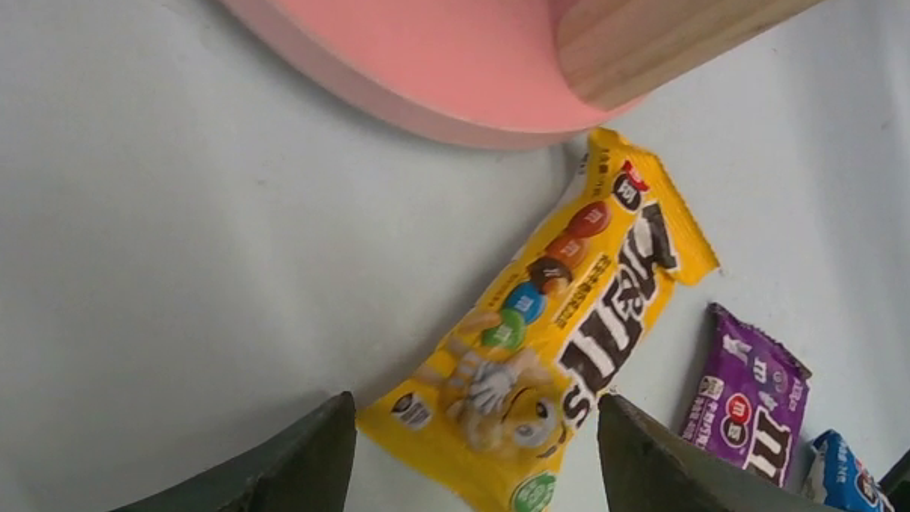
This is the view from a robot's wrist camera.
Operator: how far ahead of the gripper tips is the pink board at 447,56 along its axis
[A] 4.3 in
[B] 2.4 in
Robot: B
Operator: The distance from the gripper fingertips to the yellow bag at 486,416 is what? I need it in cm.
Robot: 0.4 cm
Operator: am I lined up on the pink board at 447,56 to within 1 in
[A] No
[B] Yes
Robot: A
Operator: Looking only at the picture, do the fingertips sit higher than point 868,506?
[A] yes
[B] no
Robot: A
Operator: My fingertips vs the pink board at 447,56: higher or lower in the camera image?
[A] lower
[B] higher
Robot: A
